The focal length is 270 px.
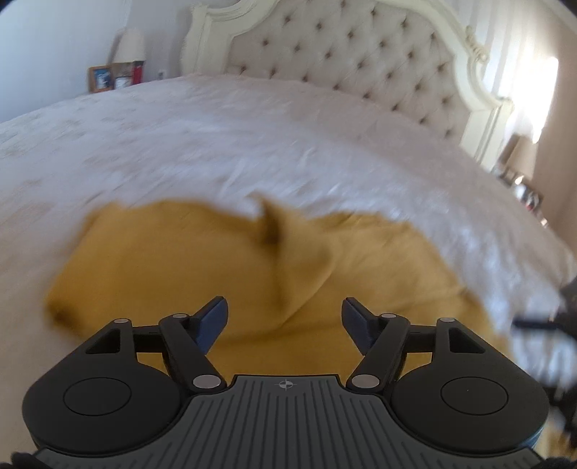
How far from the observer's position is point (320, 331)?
0.186 meters

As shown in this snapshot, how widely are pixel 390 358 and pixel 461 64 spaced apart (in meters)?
1.436

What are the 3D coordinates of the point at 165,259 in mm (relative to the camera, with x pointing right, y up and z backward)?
(-99, -14, -200)

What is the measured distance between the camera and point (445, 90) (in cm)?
96.7

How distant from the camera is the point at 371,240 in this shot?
30.4 centimetres

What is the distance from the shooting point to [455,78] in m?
0.919

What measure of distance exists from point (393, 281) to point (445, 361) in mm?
199

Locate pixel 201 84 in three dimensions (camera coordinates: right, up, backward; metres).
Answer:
(-0.315, 0.572, -0.817)

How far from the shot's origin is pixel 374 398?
0.176 ft

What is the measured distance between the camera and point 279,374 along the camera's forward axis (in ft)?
0.497

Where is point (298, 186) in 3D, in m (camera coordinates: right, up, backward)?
(0.015, 0.080, -0.380)

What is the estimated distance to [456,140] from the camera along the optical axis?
1.078 metres

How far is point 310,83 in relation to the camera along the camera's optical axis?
3.483 feet

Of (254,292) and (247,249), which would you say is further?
(247,249)

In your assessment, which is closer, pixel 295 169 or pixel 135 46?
pixel 295 169

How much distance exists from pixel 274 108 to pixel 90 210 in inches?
27.91

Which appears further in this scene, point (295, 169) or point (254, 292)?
point (295, 169)

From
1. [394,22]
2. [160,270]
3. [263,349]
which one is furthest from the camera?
[394,22]

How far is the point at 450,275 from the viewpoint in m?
0.292

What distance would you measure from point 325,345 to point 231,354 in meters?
0.065

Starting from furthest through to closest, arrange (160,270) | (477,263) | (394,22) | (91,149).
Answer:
(394,22) > (477,263) > (91,149) > (160,270)

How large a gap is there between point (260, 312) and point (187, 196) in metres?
0.166

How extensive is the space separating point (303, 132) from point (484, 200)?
0.574 meters
